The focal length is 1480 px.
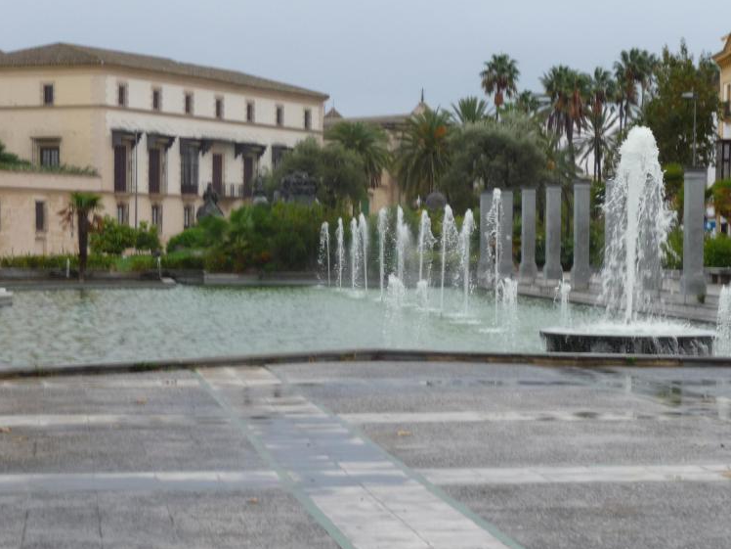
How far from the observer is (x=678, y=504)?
8752 mm

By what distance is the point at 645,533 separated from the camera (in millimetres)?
7896

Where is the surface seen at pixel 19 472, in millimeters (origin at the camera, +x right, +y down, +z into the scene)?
(-2295, 1309, 9856)

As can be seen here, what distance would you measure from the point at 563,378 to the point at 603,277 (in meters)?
31.5

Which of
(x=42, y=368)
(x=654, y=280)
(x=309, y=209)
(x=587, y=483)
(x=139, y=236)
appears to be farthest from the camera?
(x=139, y=236)

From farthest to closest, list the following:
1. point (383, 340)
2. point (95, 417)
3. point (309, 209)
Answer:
point (309, 209) → point (383, 340) → point (95, 417)

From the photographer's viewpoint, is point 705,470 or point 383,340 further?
point 383,340

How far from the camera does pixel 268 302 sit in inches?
1613

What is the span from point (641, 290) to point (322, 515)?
2990cm

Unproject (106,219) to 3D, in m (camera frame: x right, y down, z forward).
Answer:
(-12.55, -2.64, 72.14)

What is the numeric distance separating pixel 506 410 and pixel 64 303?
2899cm

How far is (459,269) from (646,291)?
2137 centimetres

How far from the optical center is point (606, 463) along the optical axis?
33.8 feet

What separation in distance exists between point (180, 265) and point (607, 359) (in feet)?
142

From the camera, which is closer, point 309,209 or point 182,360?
point 182,360

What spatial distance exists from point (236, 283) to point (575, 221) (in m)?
14.8

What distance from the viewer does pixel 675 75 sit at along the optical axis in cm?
7849

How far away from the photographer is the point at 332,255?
200 ft

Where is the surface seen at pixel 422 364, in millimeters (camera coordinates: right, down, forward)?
(700, 1101, 18075)

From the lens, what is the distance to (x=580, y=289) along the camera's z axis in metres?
46.1

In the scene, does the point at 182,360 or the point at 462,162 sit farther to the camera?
the point at 462,162

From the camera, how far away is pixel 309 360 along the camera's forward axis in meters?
18.3

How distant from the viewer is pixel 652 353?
791 inches
